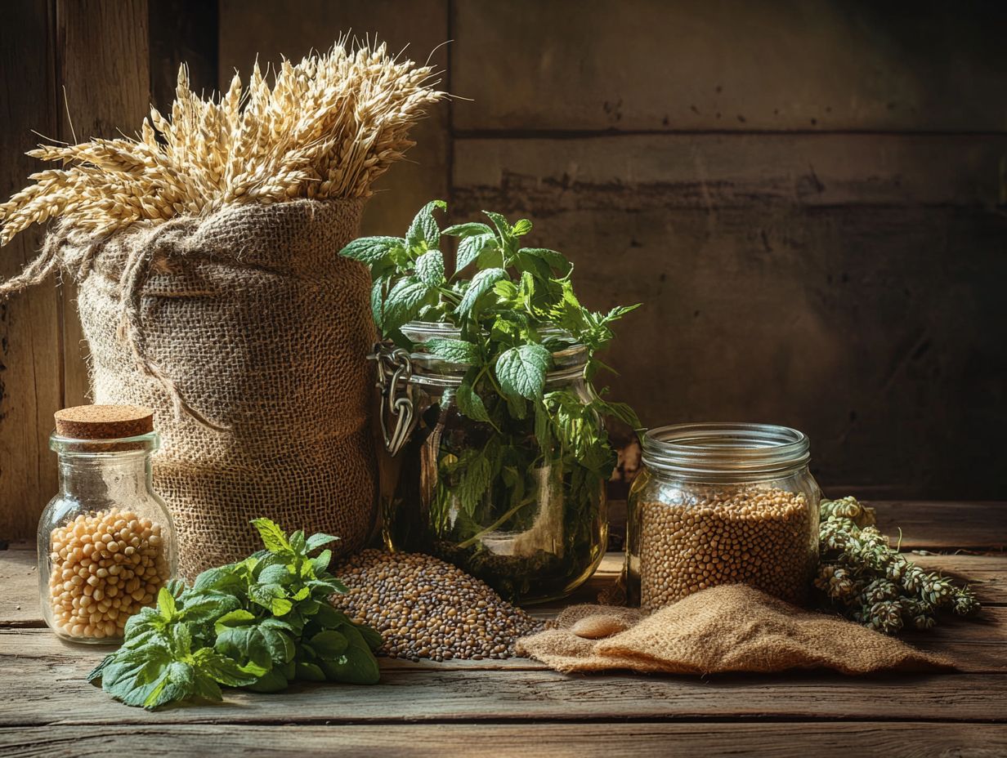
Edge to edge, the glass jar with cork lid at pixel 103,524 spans 70 millimetres.
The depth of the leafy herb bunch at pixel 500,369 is 850 millimetres.
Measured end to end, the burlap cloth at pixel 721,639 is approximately 218 millimetres.
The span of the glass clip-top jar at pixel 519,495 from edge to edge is 140 millimetres.
